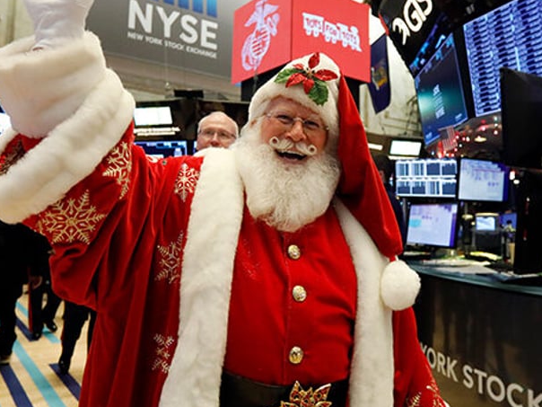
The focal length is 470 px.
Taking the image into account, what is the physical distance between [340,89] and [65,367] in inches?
149

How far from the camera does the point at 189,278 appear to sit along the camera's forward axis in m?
1.11

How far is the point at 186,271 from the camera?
1.12m

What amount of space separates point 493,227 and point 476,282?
13.1 ft

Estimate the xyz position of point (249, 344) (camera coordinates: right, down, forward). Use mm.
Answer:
(-50, 328, 1119)

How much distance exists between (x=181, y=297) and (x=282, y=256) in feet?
0.88

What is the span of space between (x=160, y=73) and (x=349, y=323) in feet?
21.0

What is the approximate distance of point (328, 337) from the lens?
1170mm

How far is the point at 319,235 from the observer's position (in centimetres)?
129

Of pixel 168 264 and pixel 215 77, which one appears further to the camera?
pixel 215 77

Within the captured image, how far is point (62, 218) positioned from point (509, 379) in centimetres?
198

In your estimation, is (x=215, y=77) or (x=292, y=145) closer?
(x=292, y=145)

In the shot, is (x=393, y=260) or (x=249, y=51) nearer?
(x=393, y=260)

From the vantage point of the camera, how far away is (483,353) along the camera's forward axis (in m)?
2.21

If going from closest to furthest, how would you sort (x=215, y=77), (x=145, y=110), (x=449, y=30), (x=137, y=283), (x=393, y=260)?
(x=137, y=283)
(x=393, y=260)
(x=449, y=30)
(x=145, y=110)
(x=215, y=77)

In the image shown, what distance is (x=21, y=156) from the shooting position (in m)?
0.98

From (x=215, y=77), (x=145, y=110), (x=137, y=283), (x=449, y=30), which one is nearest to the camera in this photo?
(x=137, y=283)

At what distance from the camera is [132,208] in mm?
1103

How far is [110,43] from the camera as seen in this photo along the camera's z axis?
6458mm

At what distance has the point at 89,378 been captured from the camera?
1168 mm

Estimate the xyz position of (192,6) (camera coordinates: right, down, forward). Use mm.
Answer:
(-1191, -2996, 7080)

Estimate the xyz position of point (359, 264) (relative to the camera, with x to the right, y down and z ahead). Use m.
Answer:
(0.24, 0.17, 1.27)

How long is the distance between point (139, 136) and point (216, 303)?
4.19 metres
